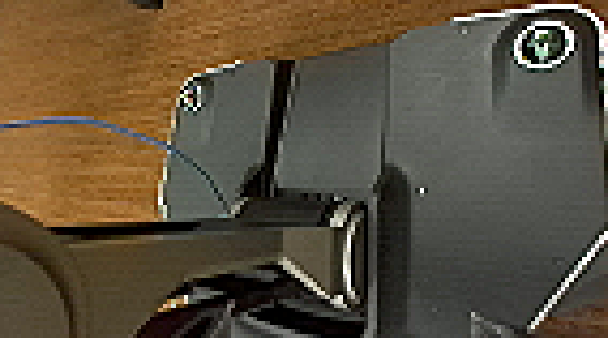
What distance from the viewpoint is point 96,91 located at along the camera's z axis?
3.943 feet

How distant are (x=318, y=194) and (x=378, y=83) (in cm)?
18.7

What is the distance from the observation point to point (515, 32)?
17.58 inches

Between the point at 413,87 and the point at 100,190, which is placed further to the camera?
the point at 100,190

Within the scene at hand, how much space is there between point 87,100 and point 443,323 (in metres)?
1.24

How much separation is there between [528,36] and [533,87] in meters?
0.06

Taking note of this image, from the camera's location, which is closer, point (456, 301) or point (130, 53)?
point (456, 301)

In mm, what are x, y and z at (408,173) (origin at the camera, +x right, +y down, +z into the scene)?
(128, 5, 476)

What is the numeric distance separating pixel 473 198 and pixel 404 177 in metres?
0.08

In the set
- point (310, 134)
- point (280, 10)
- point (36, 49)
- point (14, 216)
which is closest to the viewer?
point (14, 216)

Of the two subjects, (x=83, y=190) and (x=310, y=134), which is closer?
(x=310, y=134)

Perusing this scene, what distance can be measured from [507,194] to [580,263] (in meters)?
0.09

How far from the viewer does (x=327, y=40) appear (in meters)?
0.78

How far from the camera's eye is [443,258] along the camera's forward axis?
444mm

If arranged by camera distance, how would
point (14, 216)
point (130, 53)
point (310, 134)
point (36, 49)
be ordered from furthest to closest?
1. point (36, 49)
2. point (130, 53)
3. point (310, 134)
4. point (14, 216)

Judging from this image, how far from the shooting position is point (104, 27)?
1197mm

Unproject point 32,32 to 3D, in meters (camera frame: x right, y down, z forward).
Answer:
(-1.056, -0.534, 1.450)

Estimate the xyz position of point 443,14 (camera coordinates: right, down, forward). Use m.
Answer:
(0.235, -0.261, 0.654)

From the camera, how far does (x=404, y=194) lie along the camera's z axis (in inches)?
18.66

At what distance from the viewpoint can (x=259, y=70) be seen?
2.109 feet

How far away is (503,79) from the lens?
448 mm

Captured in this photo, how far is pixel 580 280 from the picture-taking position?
384mm

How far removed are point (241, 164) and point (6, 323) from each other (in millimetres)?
463
